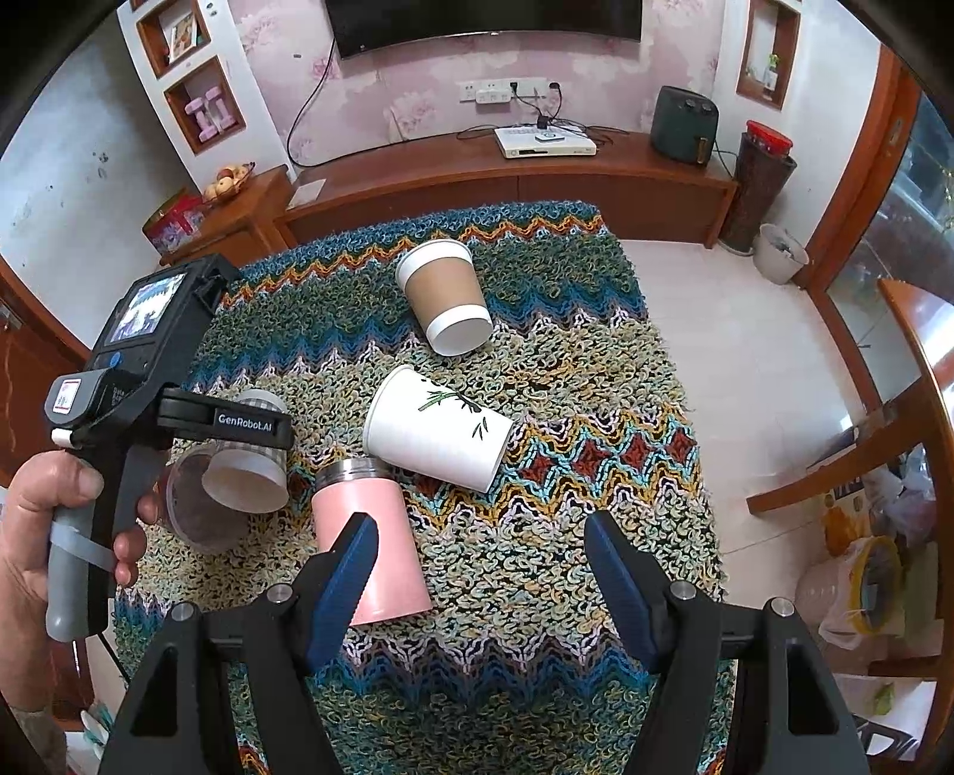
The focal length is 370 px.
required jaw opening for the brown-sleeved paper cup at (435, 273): 5.7 centimeters
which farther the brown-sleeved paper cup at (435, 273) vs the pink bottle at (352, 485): The brown-sleeved paper cup
